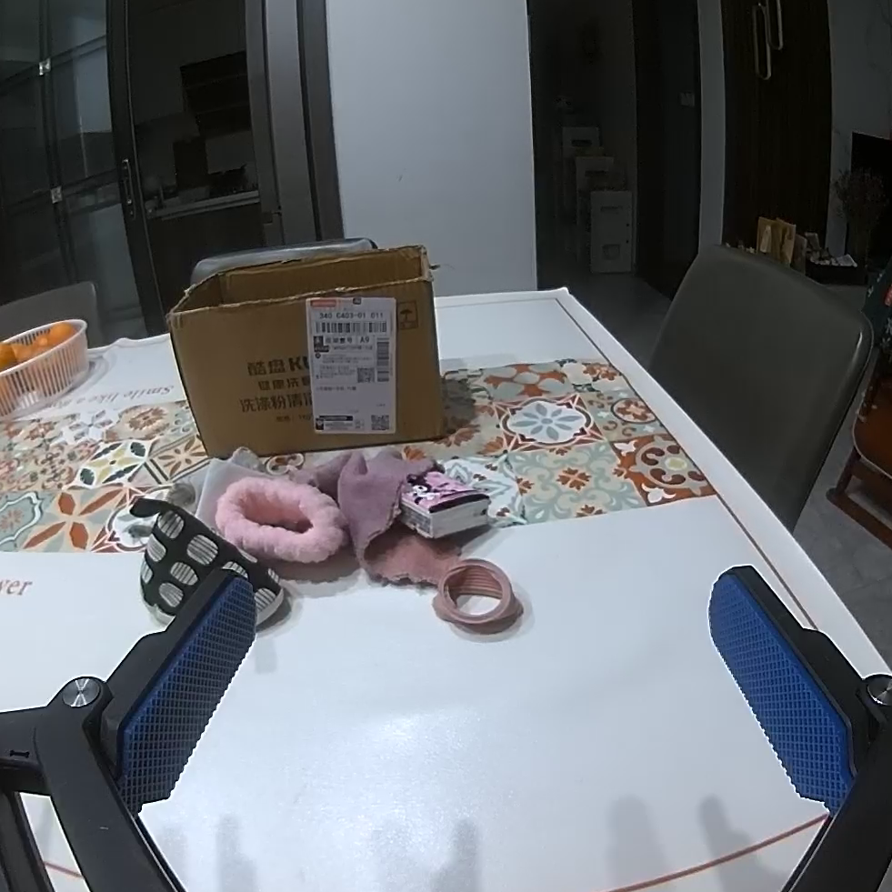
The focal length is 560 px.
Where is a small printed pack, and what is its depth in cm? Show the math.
Location: (442, 506)
Endpoints: (404, 491), (480, 526)
Apparent size = sqrt((480 - 404)^2 + (526 - 491)^2) = 84 px
Physical size ≈ 5.7 cm
Distance = focal length * physical size / apparent size = 560 * 5.7 / 84 = 38.0 cm
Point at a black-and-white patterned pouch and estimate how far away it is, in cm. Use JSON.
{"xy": [192, 565], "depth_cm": 29.2}
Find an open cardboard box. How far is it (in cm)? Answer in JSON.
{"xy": [310, 355], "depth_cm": 44.9}
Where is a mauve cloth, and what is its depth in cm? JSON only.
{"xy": [374, 501], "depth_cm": 37.2}
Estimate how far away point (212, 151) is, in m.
3.24
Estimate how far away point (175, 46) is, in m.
2.75
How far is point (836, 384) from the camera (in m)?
0.40
